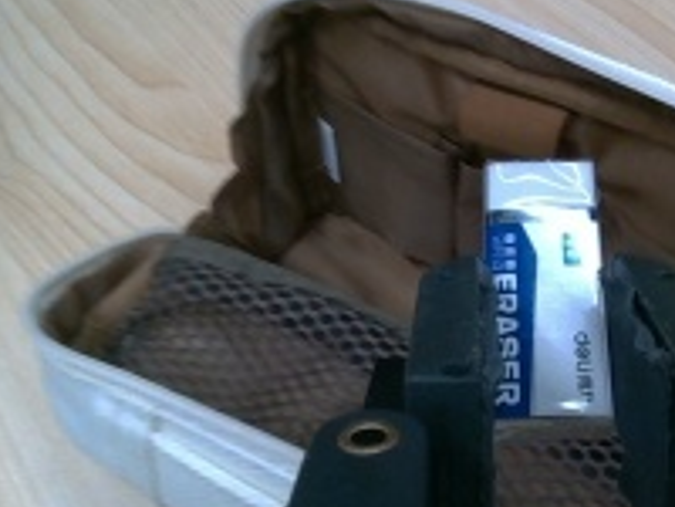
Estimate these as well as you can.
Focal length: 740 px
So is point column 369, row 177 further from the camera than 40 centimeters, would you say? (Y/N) N
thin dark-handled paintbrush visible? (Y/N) N
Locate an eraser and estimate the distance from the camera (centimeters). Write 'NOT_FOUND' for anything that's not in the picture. column 545, row 302, 10.4 centimeters
